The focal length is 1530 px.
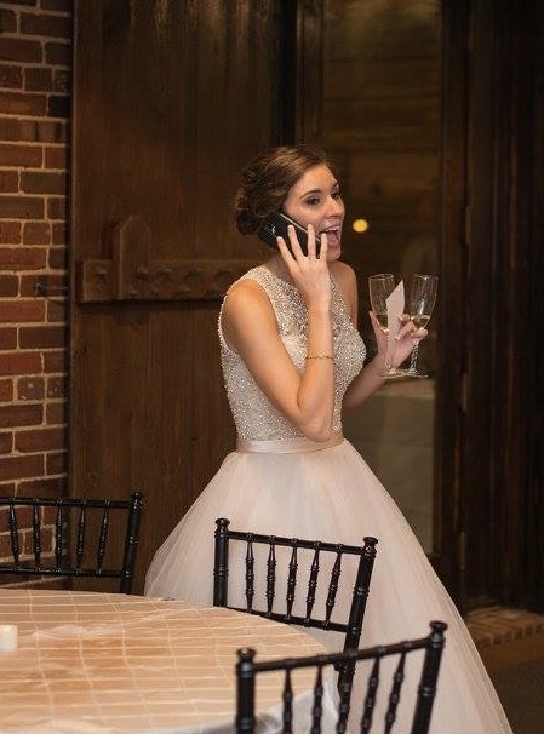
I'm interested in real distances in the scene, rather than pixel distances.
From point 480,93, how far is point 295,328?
2314 mm

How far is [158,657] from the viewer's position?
2.58m

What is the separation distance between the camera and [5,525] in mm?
4234

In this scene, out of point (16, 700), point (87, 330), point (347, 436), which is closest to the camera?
point (16, 700)

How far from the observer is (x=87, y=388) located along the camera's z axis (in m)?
4.33

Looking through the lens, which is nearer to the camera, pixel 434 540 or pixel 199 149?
pixel 199 149

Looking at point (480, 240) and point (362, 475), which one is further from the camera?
point (480, 240)

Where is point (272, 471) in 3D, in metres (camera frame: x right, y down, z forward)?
(0.00, 0.25, 3.67)

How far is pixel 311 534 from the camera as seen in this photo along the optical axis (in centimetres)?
360

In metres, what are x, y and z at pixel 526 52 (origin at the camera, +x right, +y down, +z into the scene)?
(0.97, -1.19, 5.80)

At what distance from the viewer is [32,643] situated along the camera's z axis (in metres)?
2.67

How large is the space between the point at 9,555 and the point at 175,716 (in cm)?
208

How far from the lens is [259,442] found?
12.1 ft

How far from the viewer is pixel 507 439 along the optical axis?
586cm

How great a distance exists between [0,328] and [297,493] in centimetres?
107

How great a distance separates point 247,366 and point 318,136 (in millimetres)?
1688

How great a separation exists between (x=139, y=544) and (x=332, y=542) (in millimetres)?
1074

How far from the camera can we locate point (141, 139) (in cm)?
445

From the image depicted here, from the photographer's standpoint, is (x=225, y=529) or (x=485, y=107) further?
(x=485, y=107)

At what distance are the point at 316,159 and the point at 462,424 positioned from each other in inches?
88.8

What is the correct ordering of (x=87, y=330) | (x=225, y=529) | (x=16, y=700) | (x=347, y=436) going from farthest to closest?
(x=347, y=436) → (x=87, y=330) → (x=225, y=529) → (x=16, y=700)

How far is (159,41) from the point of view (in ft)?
14.7

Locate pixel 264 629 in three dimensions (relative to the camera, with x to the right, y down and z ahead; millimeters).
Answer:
(-13, 479, 2795)
